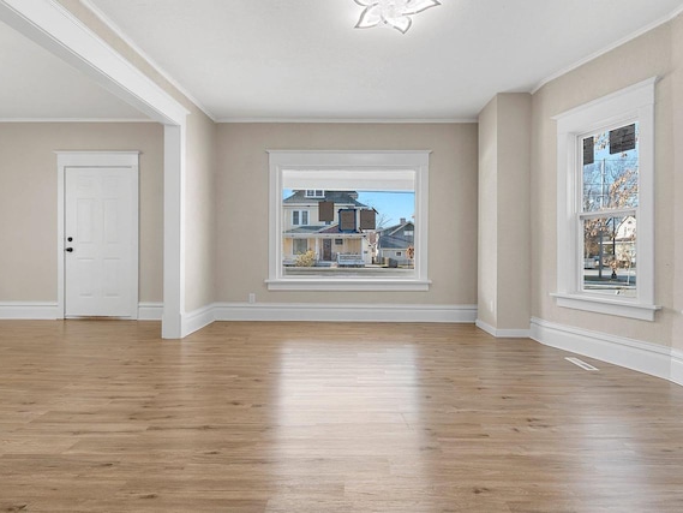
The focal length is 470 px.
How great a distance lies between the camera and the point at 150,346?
4.83 m

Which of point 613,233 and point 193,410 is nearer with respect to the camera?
point 193,410

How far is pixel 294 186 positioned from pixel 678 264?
15.1 ft

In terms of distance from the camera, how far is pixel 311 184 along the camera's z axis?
258 inches

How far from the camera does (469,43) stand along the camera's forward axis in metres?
3.89

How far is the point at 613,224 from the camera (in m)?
4.21

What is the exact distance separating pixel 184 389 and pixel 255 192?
11.7 feet

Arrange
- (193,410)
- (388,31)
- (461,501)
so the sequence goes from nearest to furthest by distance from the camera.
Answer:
(461,501) < (193,410) < (388,31)

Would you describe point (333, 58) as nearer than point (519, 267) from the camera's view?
Yes

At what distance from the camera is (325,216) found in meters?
6.67

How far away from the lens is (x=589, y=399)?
305 centimetres

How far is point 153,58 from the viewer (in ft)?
14.3

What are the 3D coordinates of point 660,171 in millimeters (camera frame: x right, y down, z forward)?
(2504, -668, 3574)

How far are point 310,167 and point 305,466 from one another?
190 inches

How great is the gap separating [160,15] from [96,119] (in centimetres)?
364

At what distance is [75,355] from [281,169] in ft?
10.9

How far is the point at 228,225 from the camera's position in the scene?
6.43 metres

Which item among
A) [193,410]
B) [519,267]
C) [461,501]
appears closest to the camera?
[461,501]

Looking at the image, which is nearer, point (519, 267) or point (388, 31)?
point (388, 31)

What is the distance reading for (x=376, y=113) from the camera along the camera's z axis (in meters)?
5.98

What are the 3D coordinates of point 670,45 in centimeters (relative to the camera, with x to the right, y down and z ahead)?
(251, -161, 348)

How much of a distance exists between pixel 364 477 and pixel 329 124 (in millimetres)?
5130

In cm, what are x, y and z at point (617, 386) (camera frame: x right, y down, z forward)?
(202, 95, 335)
